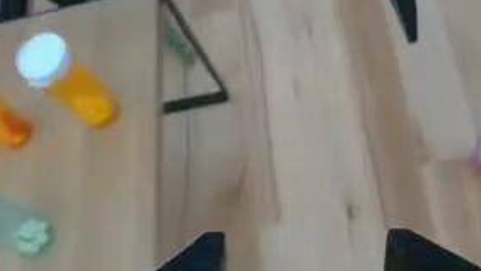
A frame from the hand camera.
Which way, right or left, should the white cap at (41, 60) be shifted to be centred horizontally in the image?
=> Right.
Hey, quick question: would the white cap at (41, 60) be too wide for the gripper if the fingers open to 1.4 cm? True or false?
=> True.
